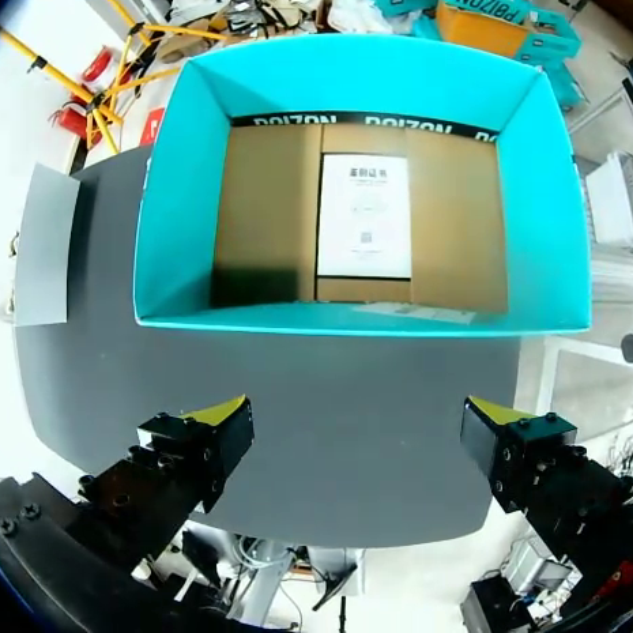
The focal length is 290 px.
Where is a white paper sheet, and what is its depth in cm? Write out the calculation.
Position in the image: (366, 217)
Opposite edges: (319, 217), (409, 217)
Size in the image = 409 - 319 = 90 px
Actual size ≈ 11.2 cm
Distance = focal length · actual size / size in the image = 290 · 11.2 / 90 = 36.1 cm
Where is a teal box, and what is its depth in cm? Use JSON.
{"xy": [181, 185], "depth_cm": 24.4}
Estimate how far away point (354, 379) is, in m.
0.351
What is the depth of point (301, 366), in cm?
35.0
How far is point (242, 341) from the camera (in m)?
0.349
